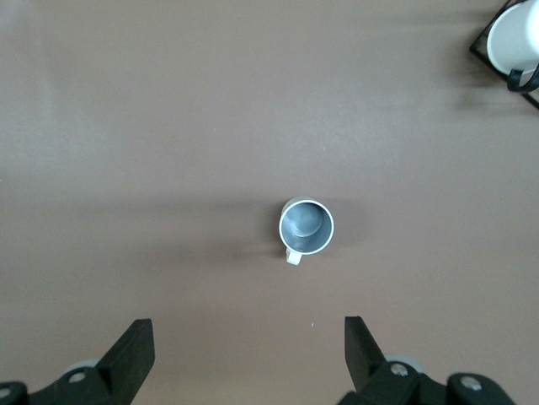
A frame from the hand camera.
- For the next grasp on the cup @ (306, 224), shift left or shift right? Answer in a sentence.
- To bring the tool in line with the cup @ (306, 224), nudge it right.
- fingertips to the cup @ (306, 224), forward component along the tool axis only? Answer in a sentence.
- Along the tool axis, the cup @ (306, 224) sits beyond the tool tip by 41.4 centimeters.
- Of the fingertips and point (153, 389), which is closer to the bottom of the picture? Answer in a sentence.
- Point (153, 389) is nearer the bottom of the picture than the fingertips.
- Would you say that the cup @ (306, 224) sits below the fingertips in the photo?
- No.
